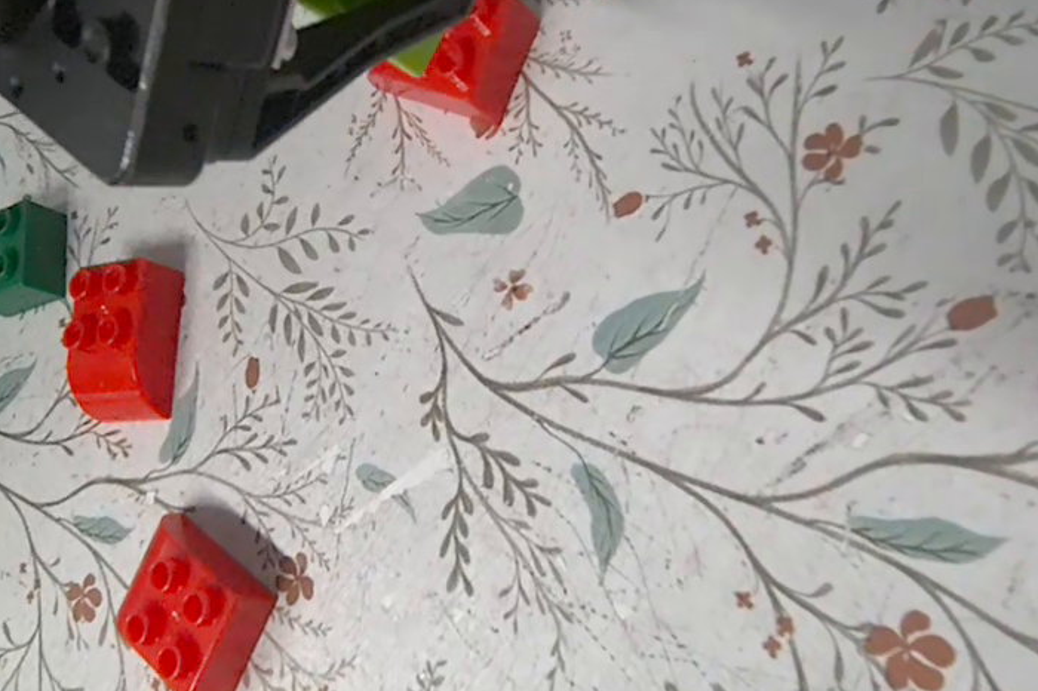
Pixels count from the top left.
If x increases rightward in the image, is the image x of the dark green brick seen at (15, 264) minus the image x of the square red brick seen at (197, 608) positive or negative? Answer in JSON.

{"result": "negative"}

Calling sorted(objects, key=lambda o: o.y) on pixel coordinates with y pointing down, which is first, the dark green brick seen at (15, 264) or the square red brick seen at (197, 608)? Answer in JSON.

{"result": "the dark green brick"}

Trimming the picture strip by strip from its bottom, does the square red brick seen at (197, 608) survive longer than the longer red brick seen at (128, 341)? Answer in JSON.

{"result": "no"}

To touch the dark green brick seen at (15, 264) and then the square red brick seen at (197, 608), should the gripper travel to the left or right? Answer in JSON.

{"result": "right"}

